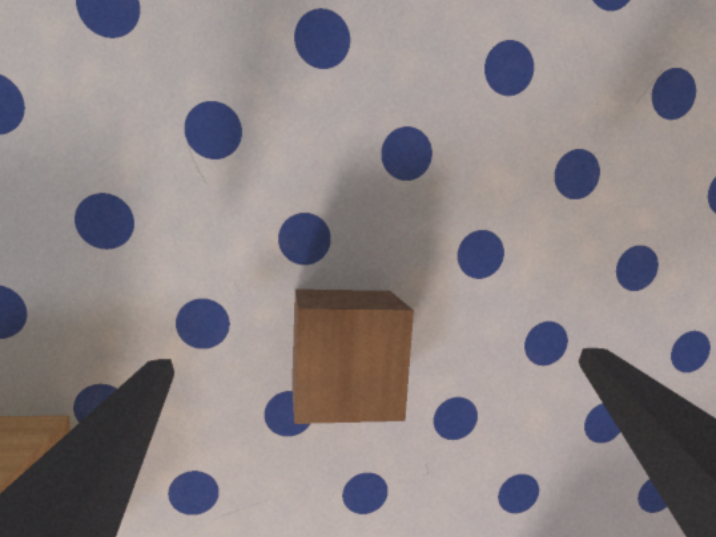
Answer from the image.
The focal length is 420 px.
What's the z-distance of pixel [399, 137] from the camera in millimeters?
127 millimeters.

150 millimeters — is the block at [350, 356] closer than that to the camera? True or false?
True.

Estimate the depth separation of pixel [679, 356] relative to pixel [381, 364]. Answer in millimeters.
47 millimeters.

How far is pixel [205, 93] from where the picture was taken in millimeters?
114 millimeters.

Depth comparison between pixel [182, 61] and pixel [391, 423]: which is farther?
Pixel [391, 423].

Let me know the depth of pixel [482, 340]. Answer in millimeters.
143 millimeters.

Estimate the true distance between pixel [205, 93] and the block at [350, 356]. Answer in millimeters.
83 millimeters.

